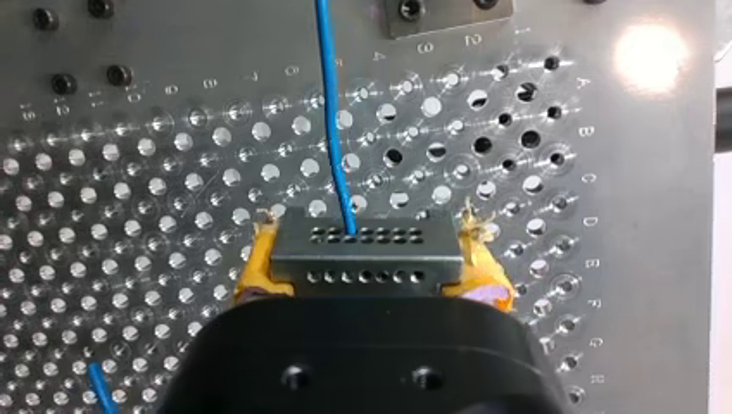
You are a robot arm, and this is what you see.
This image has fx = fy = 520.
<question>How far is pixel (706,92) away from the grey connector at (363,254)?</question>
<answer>Roughly 17.5 cm.</answer>
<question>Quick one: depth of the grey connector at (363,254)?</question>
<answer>About 11.7 cm.</answer>
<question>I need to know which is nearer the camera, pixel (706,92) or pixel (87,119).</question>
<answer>Pixel (706,92) sits closer.</answer>
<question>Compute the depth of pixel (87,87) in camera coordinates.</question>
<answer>25.3 cm.</answer>
